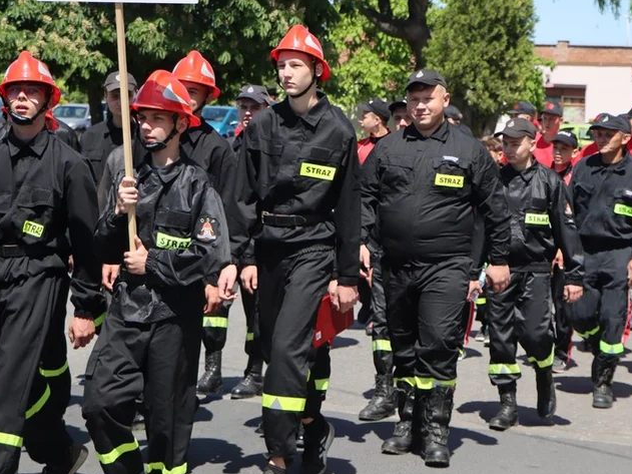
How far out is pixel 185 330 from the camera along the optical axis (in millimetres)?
5543

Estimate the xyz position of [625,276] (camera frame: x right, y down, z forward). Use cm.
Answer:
(229, 29, 902)

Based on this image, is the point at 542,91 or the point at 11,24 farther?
the point at 542,91

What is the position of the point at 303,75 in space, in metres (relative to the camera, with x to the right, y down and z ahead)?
(-0.06, -0.83, 6.34)

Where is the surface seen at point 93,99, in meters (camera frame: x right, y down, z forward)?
(-4.19, -2.59, 23.35)

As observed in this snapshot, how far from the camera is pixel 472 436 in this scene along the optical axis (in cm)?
794

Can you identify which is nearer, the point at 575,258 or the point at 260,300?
the point at 260,300

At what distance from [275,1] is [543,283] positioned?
49.0 feet

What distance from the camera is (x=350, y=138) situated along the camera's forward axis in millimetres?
6462

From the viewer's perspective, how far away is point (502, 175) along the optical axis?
28.5ft

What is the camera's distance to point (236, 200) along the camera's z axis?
643cm

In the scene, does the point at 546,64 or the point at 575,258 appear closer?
the point at 575,258

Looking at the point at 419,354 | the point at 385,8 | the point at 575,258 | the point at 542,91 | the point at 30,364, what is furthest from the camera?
the point at 542,91

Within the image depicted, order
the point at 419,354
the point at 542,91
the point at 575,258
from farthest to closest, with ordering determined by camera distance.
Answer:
1. the point at 542,91
2. the point at 575,258
3. the point at 419,354

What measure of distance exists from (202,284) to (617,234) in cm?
446

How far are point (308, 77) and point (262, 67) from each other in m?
17.2

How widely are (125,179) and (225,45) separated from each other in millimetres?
16959

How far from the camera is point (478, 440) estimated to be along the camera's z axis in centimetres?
783

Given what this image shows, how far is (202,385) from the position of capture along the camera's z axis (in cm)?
889

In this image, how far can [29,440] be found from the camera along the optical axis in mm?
6185

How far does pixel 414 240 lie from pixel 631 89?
222ft

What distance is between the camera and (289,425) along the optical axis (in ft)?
20.5

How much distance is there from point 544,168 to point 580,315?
4.05 ft
